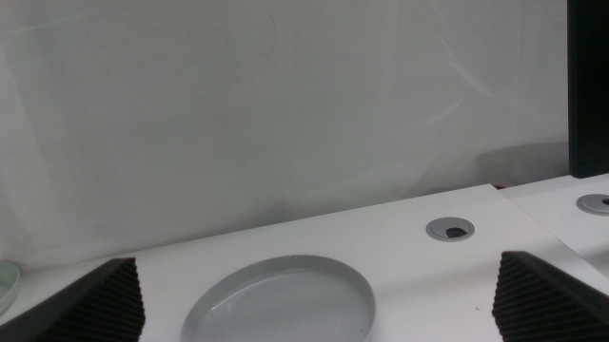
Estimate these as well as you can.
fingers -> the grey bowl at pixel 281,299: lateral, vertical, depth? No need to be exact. 1 in left, 8 in down and 11 in forward to get there.
